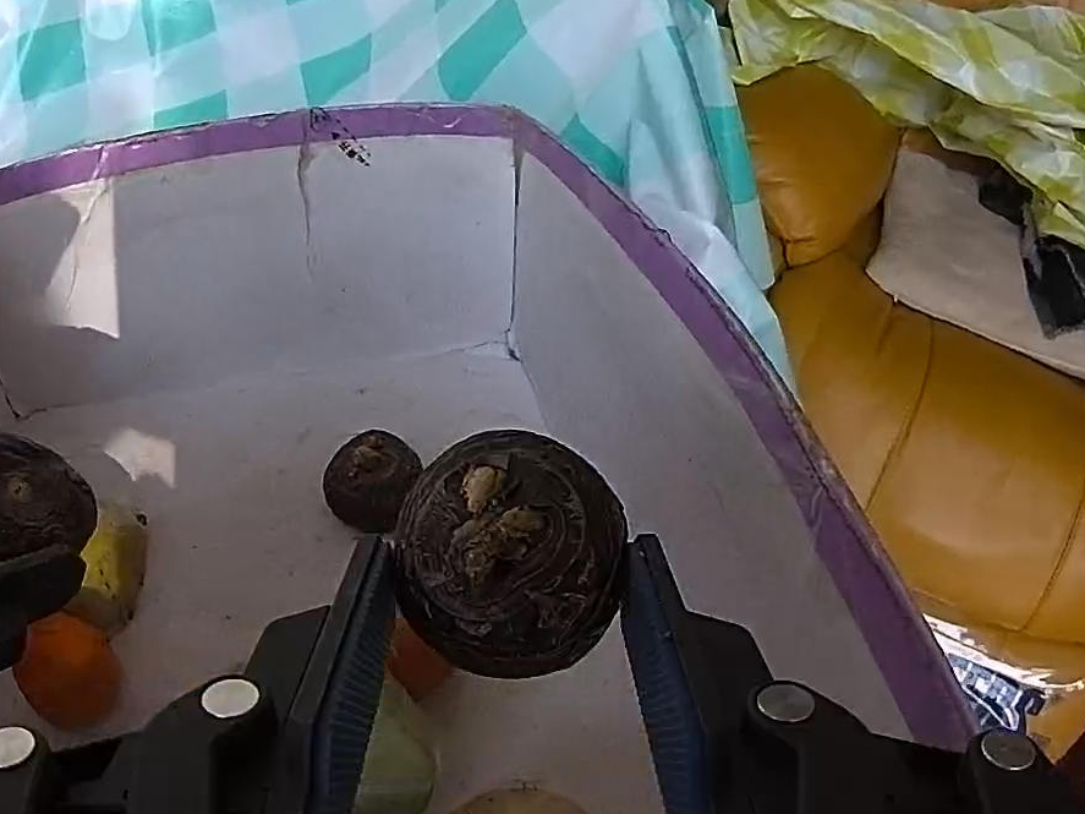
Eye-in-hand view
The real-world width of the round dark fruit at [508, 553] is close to 3.5cm.
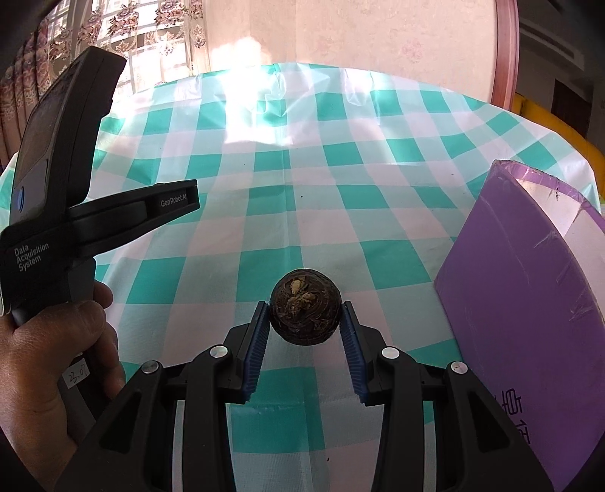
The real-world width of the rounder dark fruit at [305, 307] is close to 3.5cm.
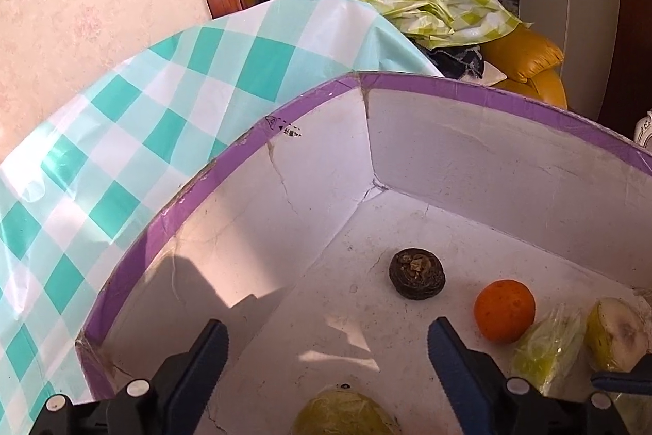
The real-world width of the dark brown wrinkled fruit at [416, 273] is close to 3.6cm.
